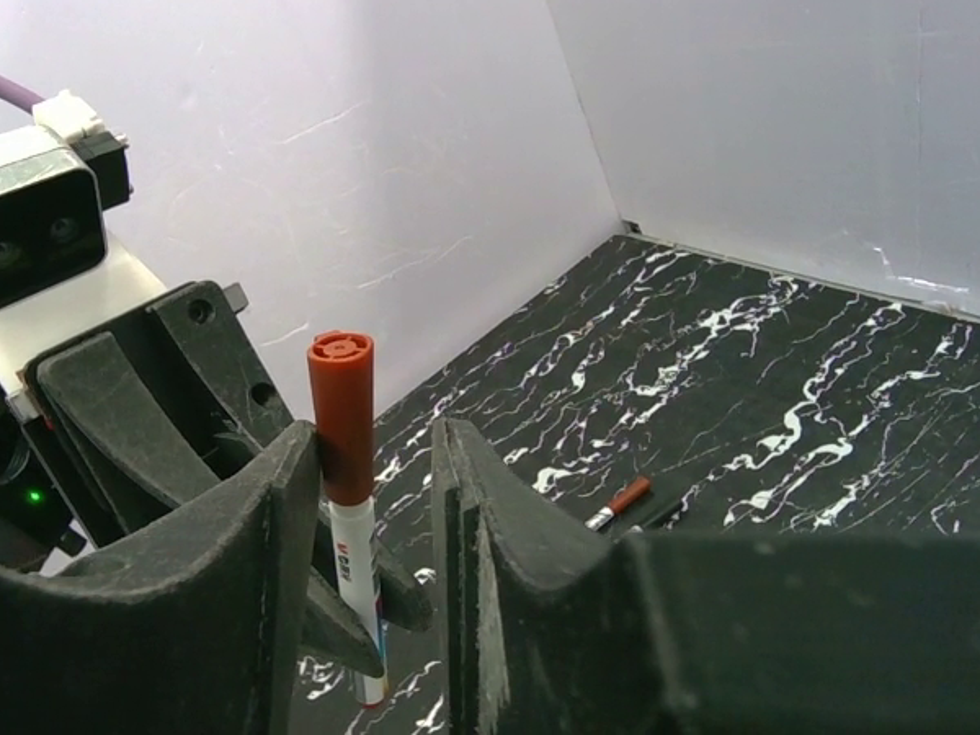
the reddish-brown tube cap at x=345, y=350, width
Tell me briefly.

Probably around 0.011 m.

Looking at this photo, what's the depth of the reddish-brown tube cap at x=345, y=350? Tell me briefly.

I'd estimate 0.131 m.

